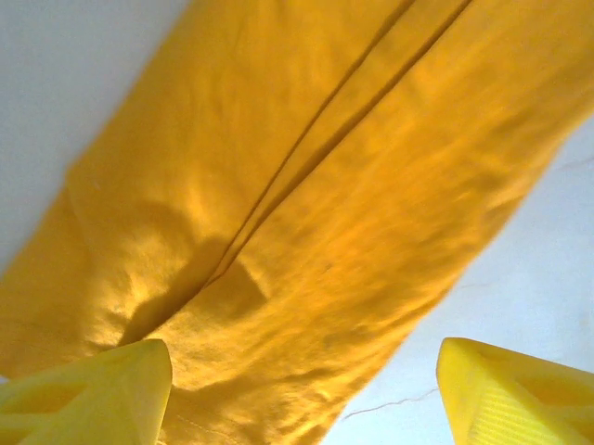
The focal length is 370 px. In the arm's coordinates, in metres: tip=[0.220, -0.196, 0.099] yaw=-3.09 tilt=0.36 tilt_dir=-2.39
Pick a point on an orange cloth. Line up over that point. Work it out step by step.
Orange cloth: at (310, 161)
Going straight down, the gripper lands at: (254, 260)
Gap right in the image ≈ 0.028 m
Gap up in the image ≈ 0.045 m
Image right, in the arm's axes = (cos(yaw), sin(yaw)) = (cos(-3.09), sin(-3.09)) = (-0.999, -0.052)
Image up, in the arm's axes = (-sin(yaw), cos(yaw)) = (0.052, -0.999)
Move = gap right × image right + gap up × image up = 0.028 × (-0.999, -0.052) + 0.045 × (0.052, -0.999) = (-0.026, -0.046) m
Goal = tip + move = (0.220, -0.196) + (-0.026, -0.046) = (0.194, -0.242) m
Distance to move = √((-0.026)² + (-0.046)²) = 0.053 m
Lined up before the move (within 0.02 m)? 0.053 ≥ 0.02, so no
